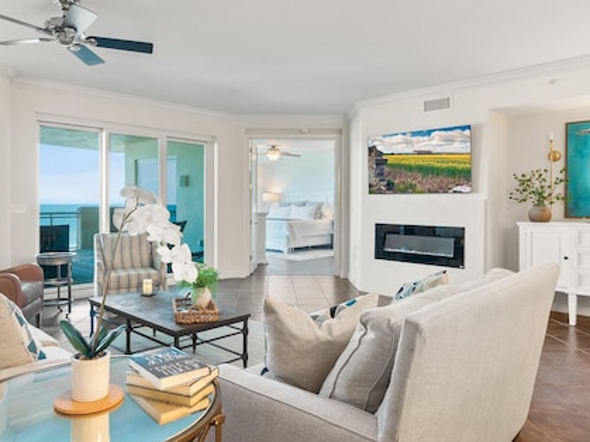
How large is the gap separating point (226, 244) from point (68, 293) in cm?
247

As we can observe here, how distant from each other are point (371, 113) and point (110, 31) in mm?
3475

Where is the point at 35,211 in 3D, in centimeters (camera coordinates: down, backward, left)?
(-11, -516, 307)

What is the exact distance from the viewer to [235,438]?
1507 mm

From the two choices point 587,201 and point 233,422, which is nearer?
point 233,422

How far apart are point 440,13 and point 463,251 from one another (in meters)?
2.80

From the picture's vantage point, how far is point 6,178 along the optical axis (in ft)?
15.5

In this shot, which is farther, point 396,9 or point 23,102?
point 23,102

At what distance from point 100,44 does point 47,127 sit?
2.83 metres

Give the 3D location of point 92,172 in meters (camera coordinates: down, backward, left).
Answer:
(-0.64, -5.76, 2.69)

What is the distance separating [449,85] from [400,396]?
4.70 metres

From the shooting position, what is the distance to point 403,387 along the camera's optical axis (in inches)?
45.2

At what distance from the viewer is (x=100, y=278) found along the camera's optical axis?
4659 millimetres

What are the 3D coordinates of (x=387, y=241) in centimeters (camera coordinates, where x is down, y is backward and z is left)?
(26, -583, -121)

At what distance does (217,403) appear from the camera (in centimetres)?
131

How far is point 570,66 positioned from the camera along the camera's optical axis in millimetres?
4312

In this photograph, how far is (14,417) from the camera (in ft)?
3.94

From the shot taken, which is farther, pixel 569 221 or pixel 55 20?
pixel 569 221

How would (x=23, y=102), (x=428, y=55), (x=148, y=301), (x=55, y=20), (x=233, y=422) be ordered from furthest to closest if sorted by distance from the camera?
(x=23, y=102)
(x=428, y=55)
(x=148, y=301)
(x=55, y=20)
(x=233, y=422)

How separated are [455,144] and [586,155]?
132 cm

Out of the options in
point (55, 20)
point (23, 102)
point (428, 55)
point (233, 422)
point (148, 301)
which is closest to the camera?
point (233, 422)

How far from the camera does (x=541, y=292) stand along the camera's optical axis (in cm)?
186

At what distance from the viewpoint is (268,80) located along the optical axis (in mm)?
5018
